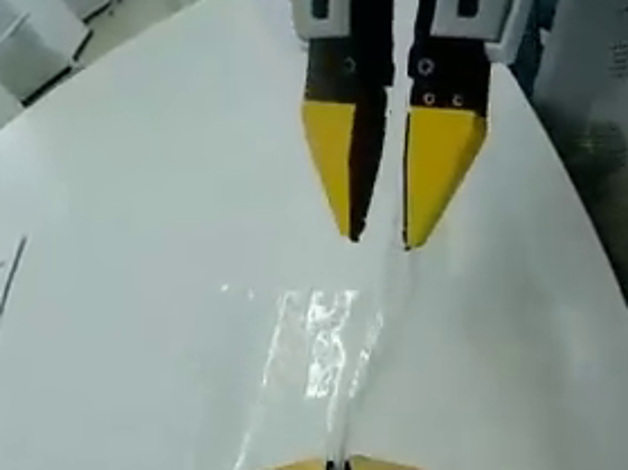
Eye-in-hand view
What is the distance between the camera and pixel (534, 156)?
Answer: The image puts pixel (534, 156) at a depth of 28.6 cm.
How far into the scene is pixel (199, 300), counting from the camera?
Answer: The estimated depth of pixel (199, 300) from the camera is 34.6 cm.
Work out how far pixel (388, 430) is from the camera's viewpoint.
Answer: Looking through the camera, pixel (388, 430) is about 23.4 cm away.
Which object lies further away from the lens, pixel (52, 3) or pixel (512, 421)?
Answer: Of pixel (52, 3) and pixel (512, 421), the one sitting further away is pixel (52, 3).
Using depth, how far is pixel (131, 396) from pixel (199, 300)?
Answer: Straight-line distance, pixel (131, 396) to pixel (199, 300): 9.1 cm.
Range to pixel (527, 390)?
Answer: Pixel (527, 390) lies at roughly 21.3 cm from the camera.
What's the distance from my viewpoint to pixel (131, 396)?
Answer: Looking through the camera, pixel (131, 396) is about 32.2 cm away.
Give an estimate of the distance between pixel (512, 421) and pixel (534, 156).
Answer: A string stretched from pixel (512, 421) to pixel (534, 156) would measure 17.0 cm.
